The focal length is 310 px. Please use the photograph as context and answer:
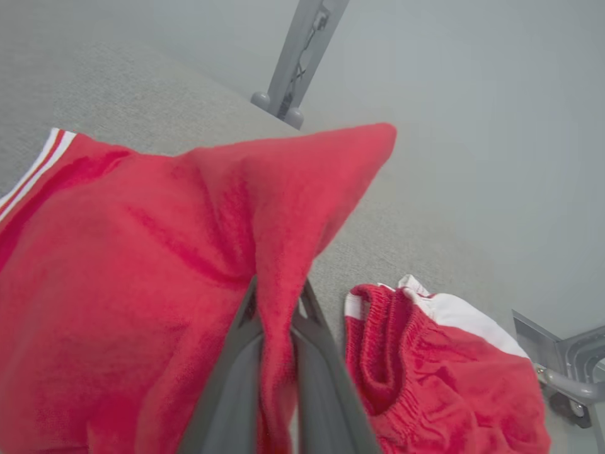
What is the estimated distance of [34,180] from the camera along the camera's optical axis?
0.176 metres

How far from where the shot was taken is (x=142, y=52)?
344 millimetres

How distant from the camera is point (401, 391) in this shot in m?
0.161

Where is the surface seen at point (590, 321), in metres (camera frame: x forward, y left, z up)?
(0.816, -0.735, -0.241)

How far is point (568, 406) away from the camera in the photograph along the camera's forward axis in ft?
2.486

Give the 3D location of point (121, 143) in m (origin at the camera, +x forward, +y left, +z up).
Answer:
(0.241, 0.145, 0.067)

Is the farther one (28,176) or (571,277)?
(571,277)

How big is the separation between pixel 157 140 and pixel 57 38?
171 mm

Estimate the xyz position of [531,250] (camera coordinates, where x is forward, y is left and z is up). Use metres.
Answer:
(0.738, -0.515, -0.054)

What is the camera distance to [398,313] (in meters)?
0.221

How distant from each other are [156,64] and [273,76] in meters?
0.330

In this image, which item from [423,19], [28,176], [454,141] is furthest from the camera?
[454,141]

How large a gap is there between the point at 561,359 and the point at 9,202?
115.3cm

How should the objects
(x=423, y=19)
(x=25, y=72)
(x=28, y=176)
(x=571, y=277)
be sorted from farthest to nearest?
(x=571, y=277) > (x=423, y=19) > (x=25, y=72) > (x=28, y=176)

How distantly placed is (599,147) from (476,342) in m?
0.564

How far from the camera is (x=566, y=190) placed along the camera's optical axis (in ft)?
2.087

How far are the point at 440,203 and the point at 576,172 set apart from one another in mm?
234

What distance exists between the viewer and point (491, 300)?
0.337 metres

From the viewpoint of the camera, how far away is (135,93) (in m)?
0.290

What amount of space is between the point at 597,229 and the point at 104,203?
0.871m

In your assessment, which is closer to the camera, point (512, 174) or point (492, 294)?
point (492, 294)

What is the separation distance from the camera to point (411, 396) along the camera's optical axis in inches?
6.32

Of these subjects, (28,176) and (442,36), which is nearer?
(28,176)
